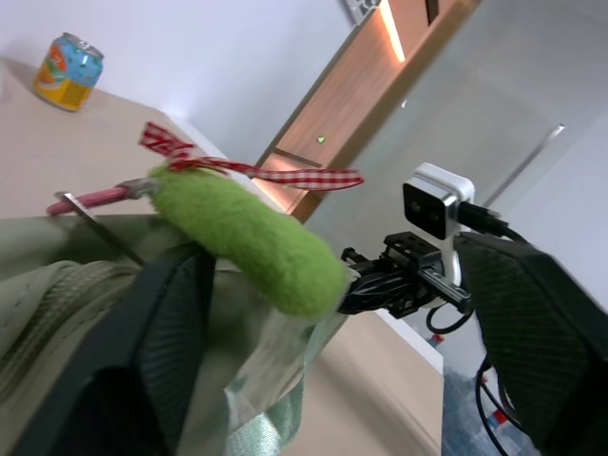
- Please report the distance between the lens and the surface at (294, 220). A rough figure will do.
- 4 inches
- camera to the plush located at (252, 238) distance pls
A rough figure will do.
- 3 inches
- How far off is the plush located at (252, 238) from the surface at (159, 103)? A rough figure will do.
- 32 inches
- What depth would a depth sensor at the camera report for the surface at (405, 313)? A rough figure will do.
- 12 inches
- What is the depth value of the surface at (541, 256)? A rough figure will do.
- 3 inches
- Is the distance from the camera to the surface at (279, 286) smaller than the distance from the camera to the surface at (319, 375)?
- yes
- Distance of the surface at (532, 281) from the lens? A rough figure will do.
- 3 inches
